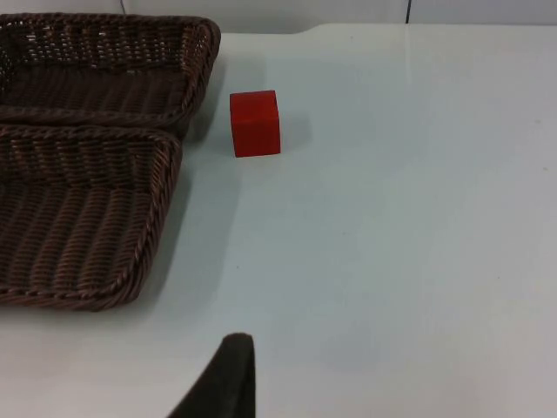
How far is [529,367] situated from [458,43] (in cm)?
45.3

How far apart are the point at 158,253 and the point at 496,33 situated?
532 millimetres

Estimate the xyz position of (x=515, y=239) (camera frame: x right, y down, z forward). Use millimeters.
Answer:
(216, 14, 486)

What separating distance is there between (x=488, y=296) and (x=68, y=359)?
34.9 centimetres

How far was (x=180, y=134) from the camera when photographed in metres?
0.547

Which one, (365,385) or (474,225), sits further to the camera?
(474,225)

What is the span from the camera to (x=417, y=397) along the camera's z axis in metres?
0.396

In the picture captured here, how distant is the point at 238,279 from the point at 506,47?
1.569ft

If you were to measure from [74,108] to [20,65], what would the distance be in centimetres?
12.0

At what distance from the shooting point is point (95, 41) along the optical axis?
25.61 inches

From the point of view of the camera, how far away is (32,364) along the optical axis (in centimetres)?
42.8

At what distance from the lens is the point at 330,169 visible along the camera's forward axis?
557mm

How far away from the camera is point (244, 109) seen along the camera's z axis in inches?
21.62

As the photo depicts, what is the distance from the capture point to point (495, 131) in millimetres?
581

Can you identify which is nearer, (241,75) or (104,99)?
(104,99)

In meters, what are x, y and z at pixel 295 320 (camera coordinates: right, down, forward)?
(0.015, 0.080, 0.443)

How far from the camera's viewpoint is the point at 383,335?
430 millimetres

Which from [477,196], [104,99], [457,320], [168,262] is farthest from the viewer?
[104,99]

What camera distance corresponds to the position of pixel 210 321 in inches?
17.53

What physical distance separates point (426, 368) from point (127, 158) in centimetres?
33.1

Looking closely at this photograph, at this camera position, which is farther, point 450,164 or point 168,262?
point 450,164

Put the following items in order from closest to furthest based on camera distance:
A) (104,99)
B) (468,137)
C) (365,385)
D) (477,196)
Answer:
(365,385) < (477,196) < (468,137) < (104,99)

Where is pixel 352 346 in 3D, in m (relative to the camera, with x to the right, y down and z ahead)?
(0.060, 0.098, 0.425)
